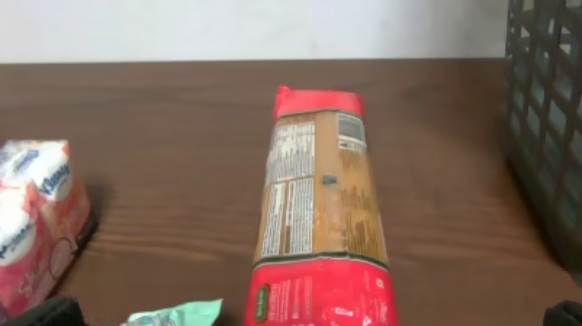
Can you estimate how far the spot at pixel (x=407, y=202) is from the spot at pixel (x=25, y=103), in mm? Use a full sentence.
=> The spot at pixel (x=407, y=202) lies at a distance from the spot at pixel (x=25, y=103) of about 456 mm.
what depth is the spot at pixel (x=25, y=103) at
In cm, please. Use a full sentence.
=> The range from the camera to the spot at pixel (x=25, y=103) is 56.1 cm.
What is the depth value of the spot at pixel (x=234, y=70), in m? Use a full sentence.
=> Measured from the camera, the spot at pixel (x=234, y=70) is 0.604 m away.
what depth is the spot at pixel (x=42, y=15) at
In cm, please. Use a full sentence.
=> In this image, the depth of the spot at pixel (x=42, y=15) is roughly 61.8 cm.
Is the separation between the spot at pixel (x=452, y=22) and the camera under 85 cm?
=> Yes.
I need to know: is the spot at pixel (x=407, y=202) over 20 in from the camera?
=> No.
